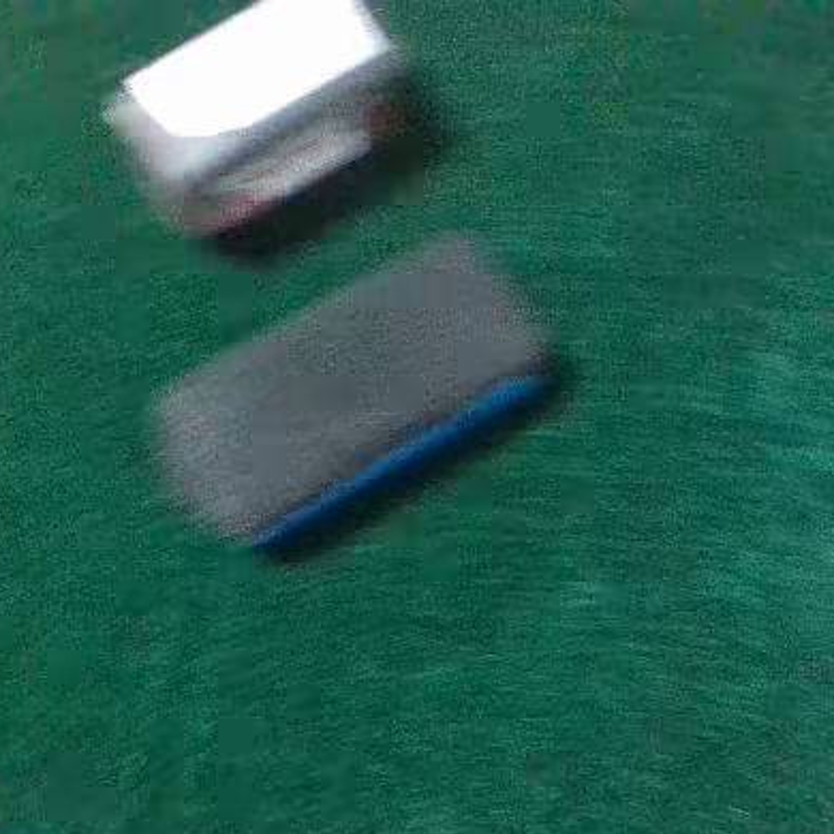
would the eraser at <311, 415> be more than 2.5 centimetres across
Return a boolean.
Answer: true
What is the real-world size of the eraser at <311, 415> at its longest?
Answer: 11.8 centimetres
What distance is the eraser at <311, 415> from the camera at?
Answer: 38.9 centimetres
